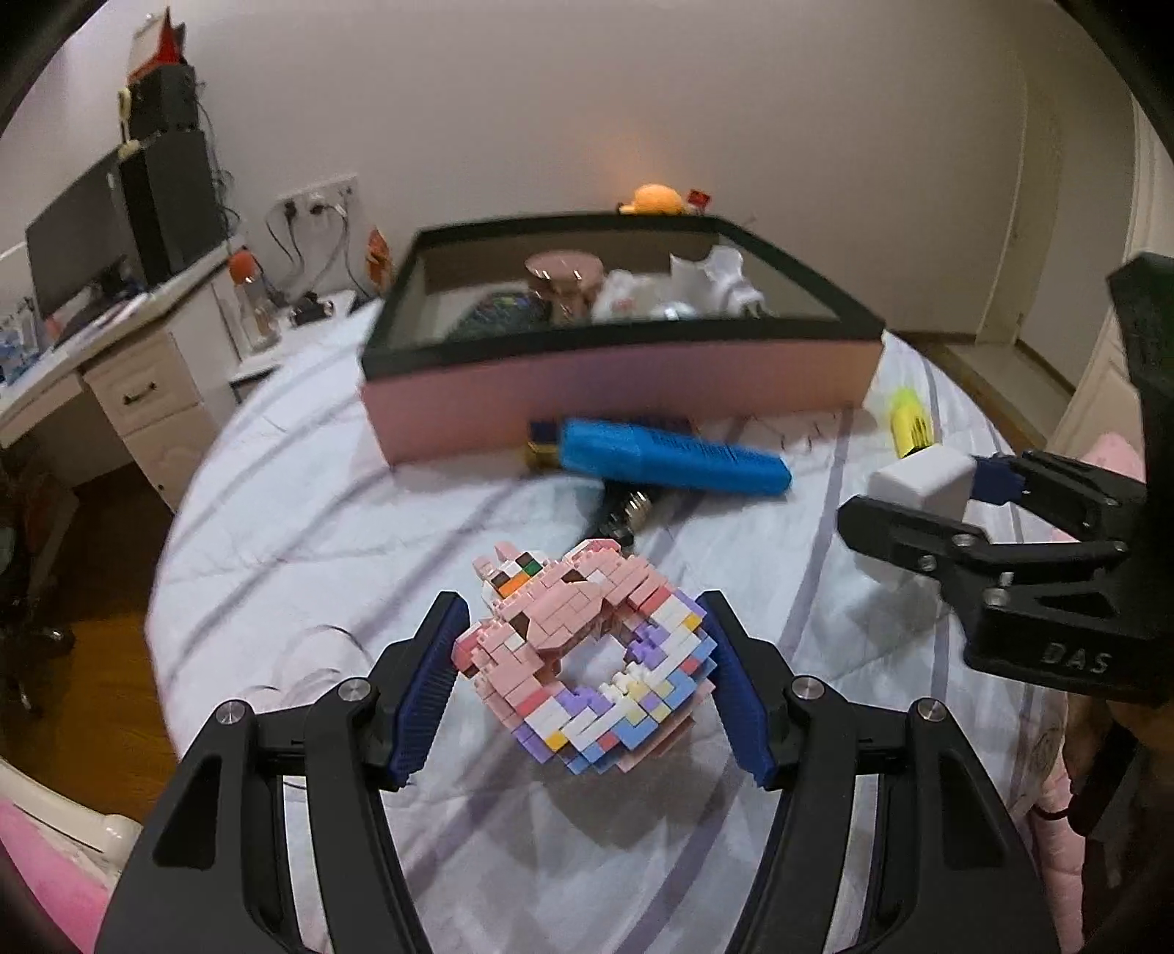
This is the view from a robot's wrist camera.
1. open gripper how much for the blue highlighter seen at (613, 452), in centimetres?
The blue highlighter seen at (613, 452): about 2.2 centimetres.
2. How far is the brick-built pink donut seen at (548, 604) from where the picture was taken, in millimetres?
I'd estimate 95 millimetres.
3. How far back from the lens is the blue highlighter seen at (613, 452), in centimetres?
I'd say 17.4 centimetres.
